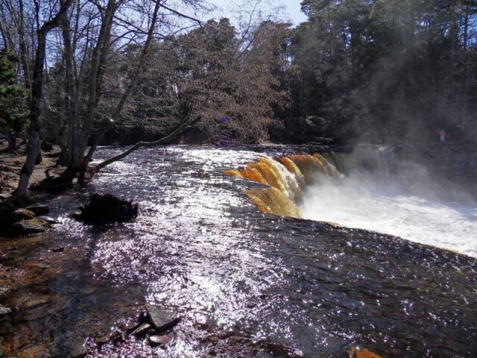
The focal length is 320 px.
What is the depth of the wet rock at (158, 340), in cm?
255.3
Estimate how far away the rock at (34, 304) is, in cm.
296.7
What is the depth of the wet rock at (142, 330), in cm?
264.8
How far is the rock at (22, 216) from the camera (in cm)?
509.0
